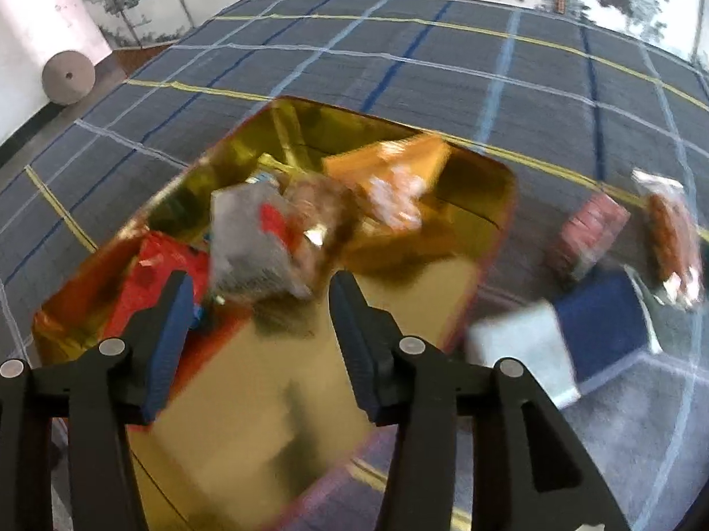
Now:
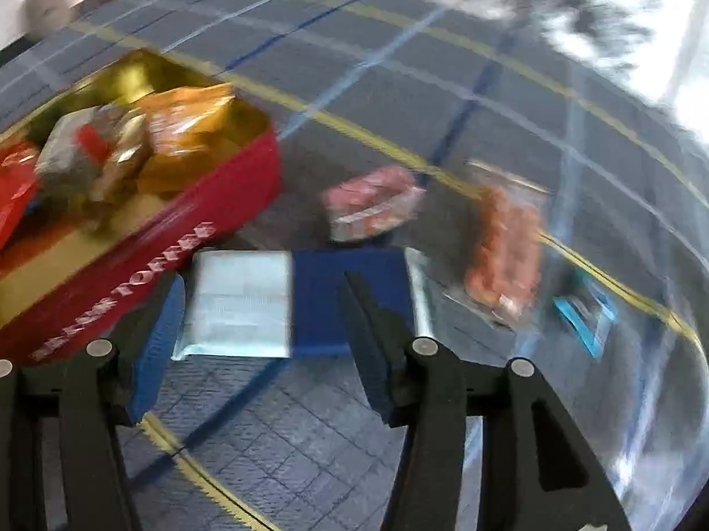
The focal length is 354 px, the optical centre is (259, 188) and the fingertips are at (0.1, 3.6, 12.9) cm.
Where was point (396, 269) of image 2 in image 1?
[627, 289]
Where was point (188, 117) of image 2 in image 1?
[413, 177]
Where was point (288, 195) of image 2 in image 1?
[508, 243]
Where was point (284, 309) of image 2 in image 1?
[567, 357]
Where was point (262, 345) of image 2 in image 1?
[559, 398]
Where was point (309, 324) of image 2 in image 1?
[585, 362]
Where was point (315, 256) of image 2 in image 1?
[572, 299]
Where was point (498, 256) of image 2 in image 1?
[679, 253]
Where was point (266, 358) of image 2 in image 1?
[564, 408]
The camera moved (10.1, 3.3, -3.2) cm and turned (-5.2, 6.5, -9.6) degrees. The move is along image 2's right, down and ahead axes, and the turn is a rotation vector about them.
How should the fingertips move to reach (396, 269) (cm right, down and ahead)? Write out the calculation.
In image 1: (627, 289)
Lens distortion: too large to triangulate
Estimated depth: about 15.7 cm
Right of the camera: about 6.5 cm
Down from the camera: about 3.9 cm
Offset = (right, down, depth) - fingertips = (6.5, 3.9, 15.7) - (0.1, 3.6, 12.9) = (6.4, 0.3, 2.8) cm
Would the fingertips close on that exact spot? no
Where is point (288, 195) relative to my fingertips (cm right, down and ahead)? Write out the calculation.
In image 1: (508, 243)
Lens distortion: too large to triangulate
Estimated depth: about 21.6 cm
Right of the camera = (x - centre x) * depth / focal length = (288 - 259) * 21.6 / 354 = 1.8 cm
Down from the camera = (y - centre y) * depth / focal length = (195 - 188) * 21.6 / 354 = 0.4 cm
Offset = (right, down, depth) - fingertips = (1.8, 0.4, 21.6) - (0.1, 3.6, 12.9) = (1.7, -3.2, 8.7) cm
Would the fingertips close on that exact spot? no
